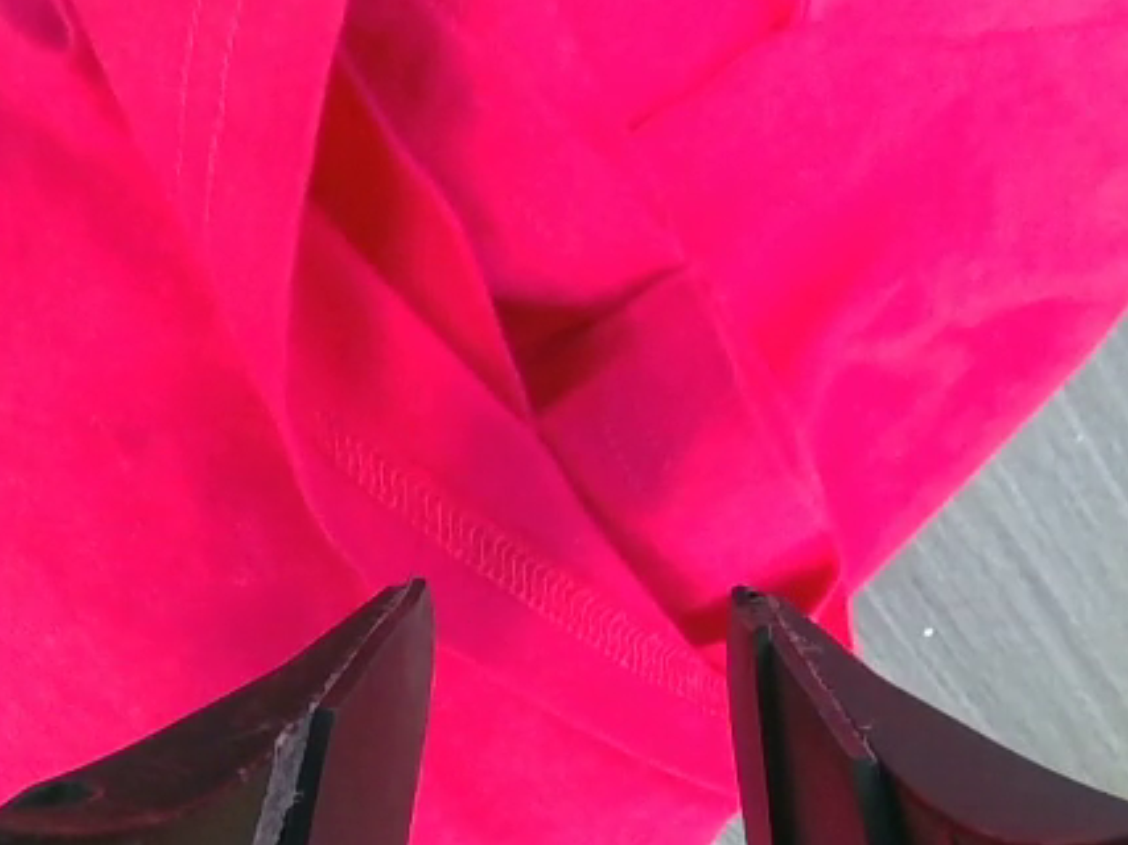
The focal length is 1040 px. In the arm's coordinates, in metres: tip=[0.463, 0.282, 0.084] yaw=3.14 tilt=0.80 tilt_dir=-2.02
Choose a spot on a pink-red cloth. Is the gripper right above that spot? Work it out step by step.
Pink-red cloth: at (262, 244)
Going straight down, the gripper lands at: (528, 581)
Offset right in the image ~ -0.041 m
Offset up in the image ~ 0.052 m
Image right, in the arm's axes = (cos(yaw), sin(yaw)) = (cos(3.14), sin(3.14)) = (-1.000, 0.002)
Image up, in the arm's axes = (-sin(yaw), cos(yaw)) = (-0.002, -1.000)
Move = offset right * image right + offset up * image up = -0.041 * (-1.000, 0.002) + 0.052 * (-0.002, -1.000) = (0.041, -0.052) m
New position = tip + move = (0.463, 0.282) + (0.041, -0.052) = (0.504, 0.230) m
Length of the move = sqrt(0.041**2 + (-0.052)**2) = 0.066 m
Lined up (within 0.02 m)? 0.066 >= 0.02, so no
